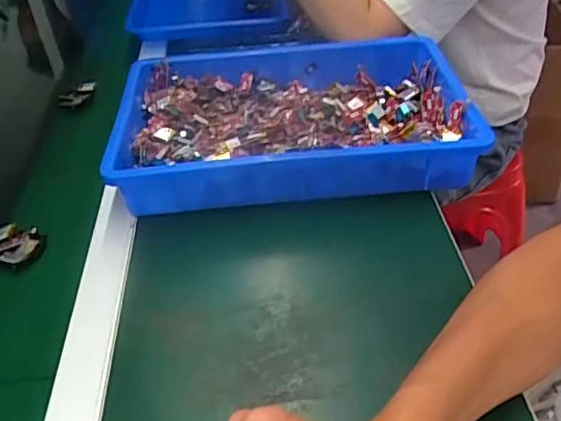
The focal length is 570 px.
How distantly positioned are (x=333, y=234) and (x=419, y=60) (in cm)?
28.3

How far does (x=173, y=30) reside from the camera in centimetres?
85.9

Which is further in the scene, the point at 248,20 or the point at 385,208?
the point at 248,20

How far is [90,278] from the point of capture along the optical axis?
20.44 inches

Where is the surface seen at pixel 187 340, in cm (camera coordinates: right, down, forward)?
(-7.5, 10.4, 46.0)

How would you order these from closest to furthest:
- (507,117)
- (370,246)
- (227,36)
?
(370,246) < (227,36) < (507,117)

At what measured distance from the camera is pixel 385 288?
0.490 metres

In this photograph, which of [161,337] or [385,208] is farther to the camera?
[385,208]

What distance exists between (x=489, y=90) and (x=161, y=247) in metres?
0.607

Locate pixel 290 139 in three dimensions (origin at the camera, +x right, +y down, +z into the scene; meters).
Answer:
(0.010, -0.074, 0.599)

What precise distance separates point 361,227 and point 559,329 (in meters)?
0.209

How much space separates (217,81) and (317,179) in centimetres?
23.0

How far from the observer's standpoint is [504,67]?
2.916ft

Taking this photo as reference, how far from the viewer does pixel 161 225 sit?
1.847ft

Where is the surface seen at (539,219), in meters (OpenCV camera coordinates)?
(0.698, 0.024, 1.547)

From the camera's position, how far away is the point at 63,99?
2.503 ft

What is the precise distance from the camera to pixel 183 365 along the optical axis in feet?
1.441

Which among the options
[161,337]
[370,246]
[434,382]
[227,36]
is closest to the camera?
[434,382]

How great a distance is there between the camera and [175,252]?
0.536 meters

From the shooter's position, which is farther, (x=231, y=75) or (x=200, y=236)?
(x=231, y=75)

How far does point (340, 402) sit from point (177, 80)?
44.7 cm

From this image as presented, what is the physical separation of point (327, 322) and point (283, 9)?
1.914 feet

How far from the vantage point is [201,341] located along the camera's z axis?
45.8 cm
